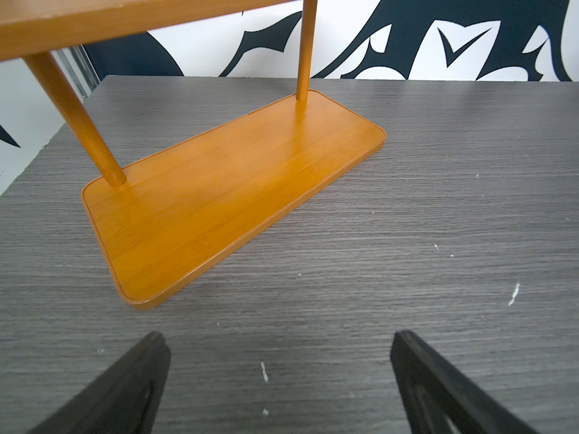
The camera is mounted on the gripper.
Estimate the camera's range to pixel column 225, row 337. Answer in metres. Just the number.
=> 0.156
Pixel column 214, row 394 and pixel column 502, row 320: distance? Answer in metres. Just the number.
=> 0.196
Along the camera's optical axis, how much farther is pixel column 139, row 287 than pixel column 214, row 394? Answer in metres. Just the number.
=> 0.023
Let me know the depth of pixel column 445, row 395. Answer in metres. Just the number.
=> 0.071
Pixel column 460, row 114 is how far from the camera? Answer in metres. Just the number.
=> 0.352
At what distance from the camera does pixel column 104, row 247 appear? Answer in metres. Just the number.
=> 0.178
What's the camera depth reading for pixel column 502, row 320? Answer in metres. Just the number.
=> 0.179
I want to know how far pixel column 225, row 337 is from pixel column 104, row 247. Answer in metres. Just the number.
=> 0.115
